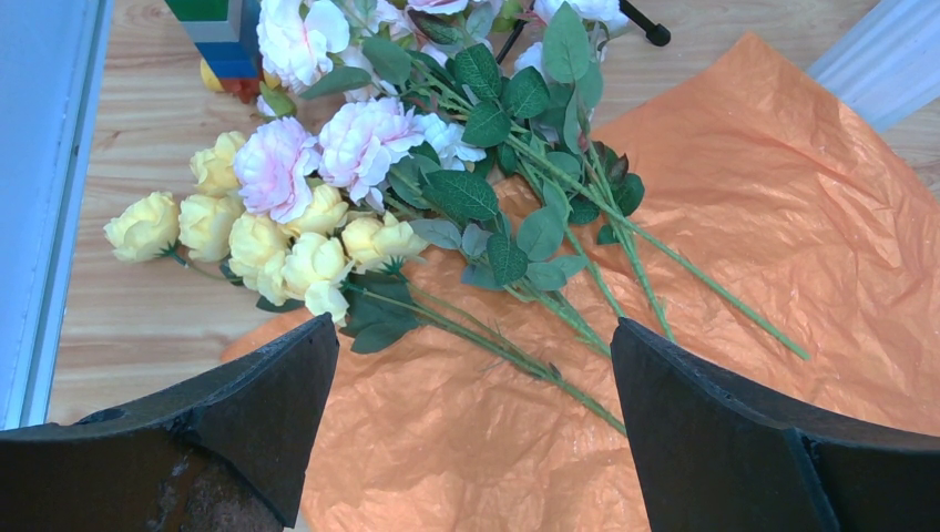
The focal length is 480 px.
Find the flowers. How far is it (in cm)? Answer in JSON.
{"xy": [367, 145], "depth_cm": 29.8}
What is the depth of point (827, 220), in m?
0.376
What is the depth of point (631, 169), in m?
0.411
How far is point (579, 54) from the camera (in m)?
0.352
